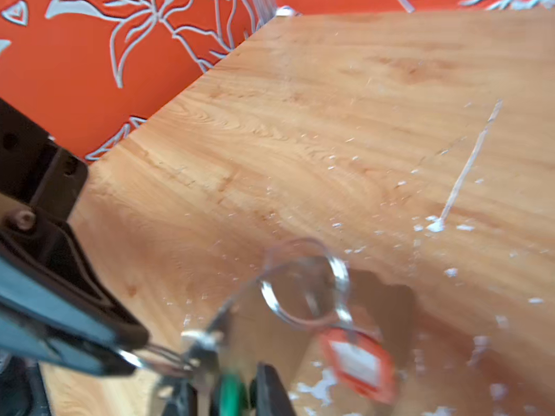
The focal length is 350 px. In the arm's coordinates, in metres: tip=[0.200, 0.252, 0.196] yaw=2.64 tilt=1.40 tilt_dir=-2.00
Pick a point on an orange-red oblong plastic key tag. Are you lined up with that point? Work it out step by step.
Orange-red oblong plastic key tag: at (361, 365)
Spot straight below the gripper: below the image
Error right in the image ≈ 0.025 m
Error up in the image ≈ 0.085 m
Image right, in the arm's axes = (cos(yaw), sin(yaw)) = (cos(2.64), sin(2.64)) = (-0.877, 0.481)
Image up, in the arm's axes = (-sin(yaw), cos(yaw)) = (-0.481, -0.877)
Move = error right × image right + error up × image up = 0.025 × (-0.877, 0.481) + 0.085 × (-0.481, -0.877) = (-0.063, -0.063) m
Target = tip + move = (0.200, 0.252) + (-0.063, -0.063) = (0.137, 0.189) m
Length of the move = √((-0.063)² + (-0.063)²) = 0.089 m
Lined up (within 0.02 m)? 0.089 ≥ 0.02, so no
